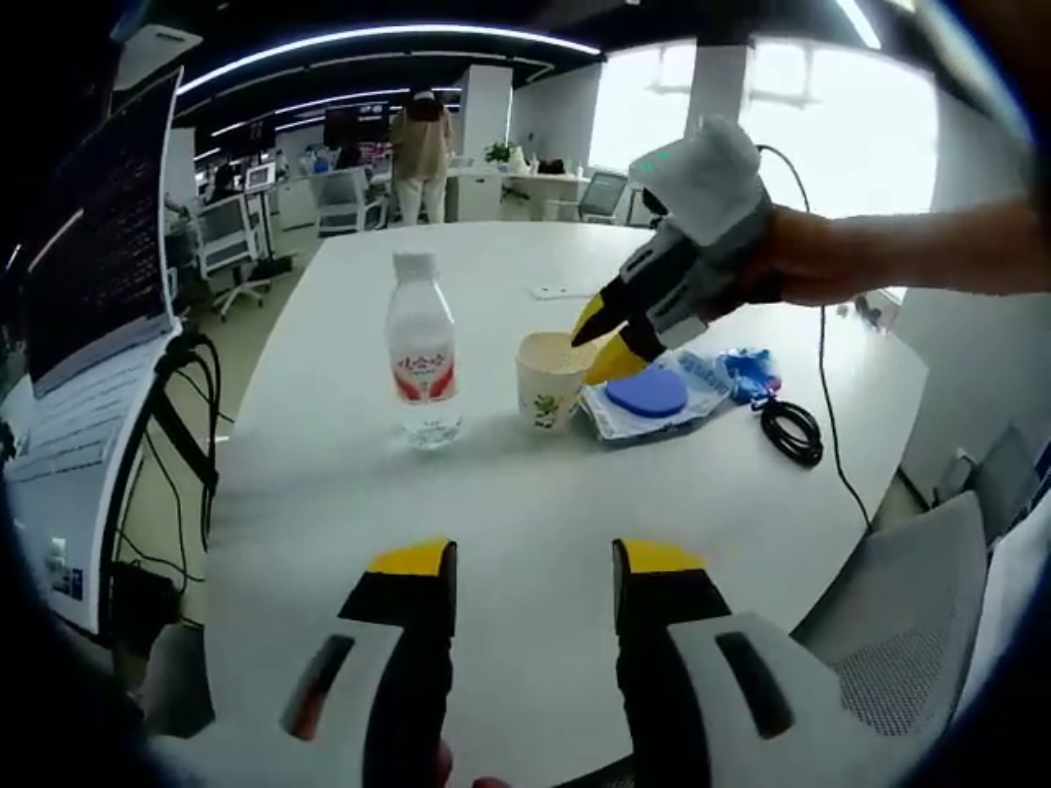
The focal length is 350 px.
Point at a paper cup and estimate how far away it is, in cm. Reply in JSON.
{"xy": [549, 381], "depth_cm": 28.2}
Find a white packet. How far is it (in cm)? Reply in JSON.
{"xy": [633, 421], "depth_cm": 35.1}
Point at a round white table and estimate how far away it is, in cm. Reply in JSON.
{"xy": [493, 542], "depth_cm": 24.0}
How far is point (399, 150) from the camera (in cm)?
197.0
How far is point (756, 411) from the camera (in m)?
0.386
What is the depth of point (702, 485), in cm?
29.8
